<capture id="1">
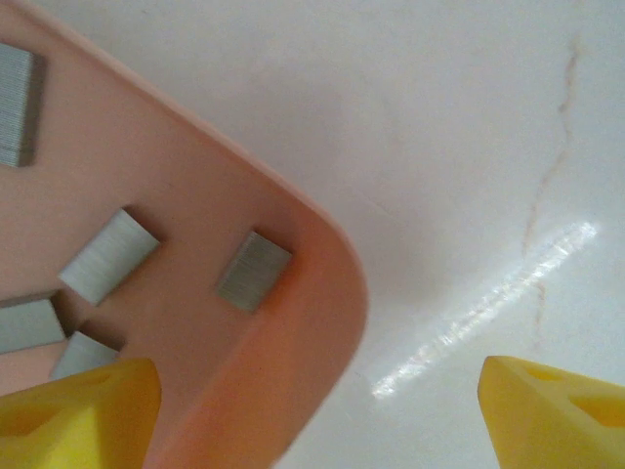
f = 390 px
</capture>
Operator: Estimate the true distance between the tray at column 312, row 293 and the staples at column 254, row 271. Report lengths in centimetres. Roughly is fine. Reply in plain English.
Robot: Between the tray at column 312, row 293 and the staples at column 254, row 271, the distance is 2 centimetres.
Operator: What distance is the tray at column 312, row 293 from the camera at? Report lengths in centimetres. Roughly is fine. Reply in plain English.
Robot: The tray at column 312, row 293 is at a depth of 11 centimetres.
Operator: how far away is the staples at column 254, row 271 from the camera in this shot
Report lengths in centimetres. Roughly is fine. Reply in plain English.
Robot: Measured from the camera, the staples at column 254, row 271 are 10 centimetres away.
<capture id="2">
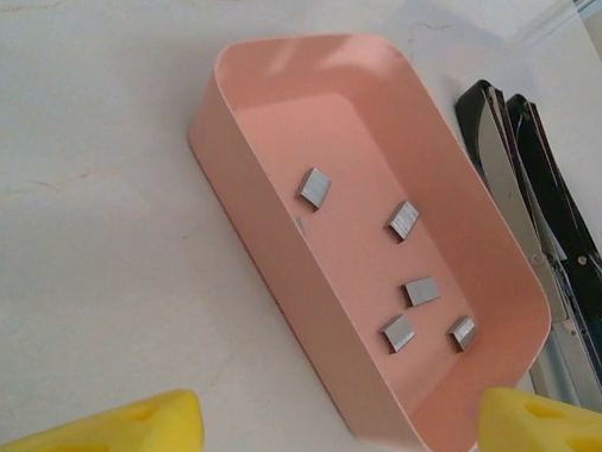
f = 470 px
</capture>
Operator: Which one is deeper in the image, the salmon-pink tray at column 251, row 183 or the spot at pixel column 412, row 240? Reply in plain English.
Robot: Between the spot at pixel column 412, row 240 and the salmon-pink tray at column 251, row 183, the more distant from the lens is the spot at pixel column 412, row 240.
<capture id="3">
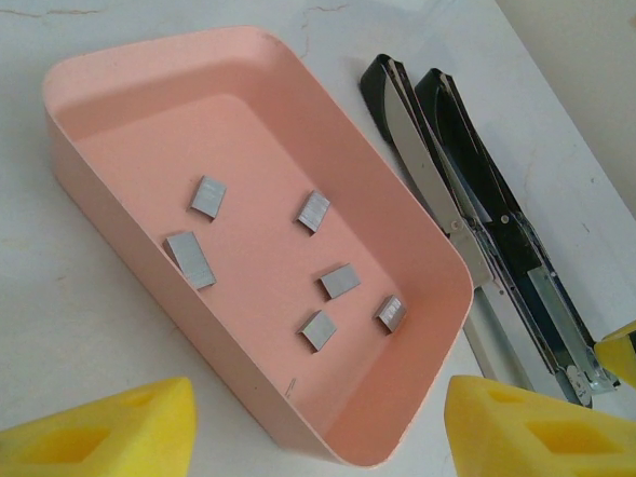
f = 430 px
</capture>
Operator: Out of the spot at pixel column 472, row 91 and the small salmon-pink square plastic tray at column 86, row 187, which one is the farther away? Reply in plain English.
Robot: As for the spot at pixel column 472, row 91 and the small salmon-pink square plastic tray at column 86, row 187, the farther away is the spot at pixel column 472, row 91.
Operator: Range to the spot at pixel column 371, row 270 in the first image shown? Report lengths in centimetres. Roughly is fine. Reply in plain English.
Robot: Measured from the camera, the spot at pixel column 371, row 270 in the first image shown is 11 centimetres away.
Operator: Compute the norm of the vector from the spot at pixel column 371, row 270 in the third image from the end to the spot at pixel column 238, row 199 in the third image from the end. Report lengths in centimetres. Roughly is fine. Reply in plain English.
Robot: Between the spot at pixel column 371, row 270 in the third image from the end and the spot at pixel column 238, row 199 in the third image from the end, the distance is 4 centimetres.
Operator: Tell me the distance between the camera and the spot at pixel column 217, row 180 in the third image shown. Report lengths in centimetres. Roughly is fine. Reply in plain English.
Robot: The scene depth at the spot at pixel column 217, row 180 in the third image shown is 21 centimetres.
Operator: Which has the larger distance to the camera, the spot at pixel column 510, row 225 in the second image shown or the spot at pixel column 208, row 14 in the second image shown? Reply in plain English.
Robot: Between the spot at pixel column 510, row 225 in the second image shown and the spot at pixel column 208, row 14 in the second image shown, the one lying at greater depth is the spot at pixel column 510, row 225 in the second image shown.
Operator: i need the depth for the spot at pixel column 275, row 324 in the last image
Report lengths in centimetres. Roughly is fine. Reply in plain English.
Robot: In camera coordinates, the spot at pixel column 275, row 324 in the last image has a depth of 19 centimetres.
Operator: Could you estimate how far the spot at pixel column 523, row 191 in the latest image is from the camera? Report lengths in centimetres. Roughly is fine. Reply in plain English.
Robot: The estimated depth of the spot at pixel column 523, row 191 in the latest image from the camera is 41 centimetres.
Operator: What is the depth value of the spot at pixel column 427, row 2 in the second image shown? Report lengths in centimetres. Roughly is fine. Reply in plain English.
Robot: The range from the camera to the spot at pixel column 427, row 2 in the second image shown is 40 centimetres.
